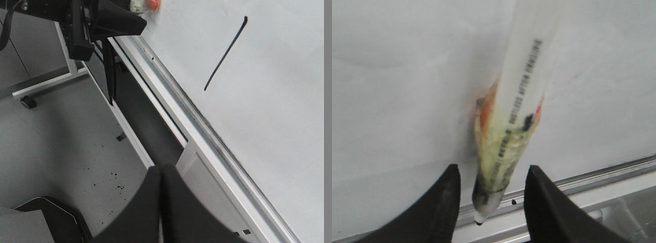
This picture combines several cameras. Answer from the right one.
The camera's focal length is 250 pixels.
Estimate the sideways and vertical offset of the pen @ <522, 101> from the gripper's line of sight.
Right by 0.009 metres, then up by 0.048 metres

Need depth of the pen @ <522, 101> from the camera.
Roughly 0.076 metres

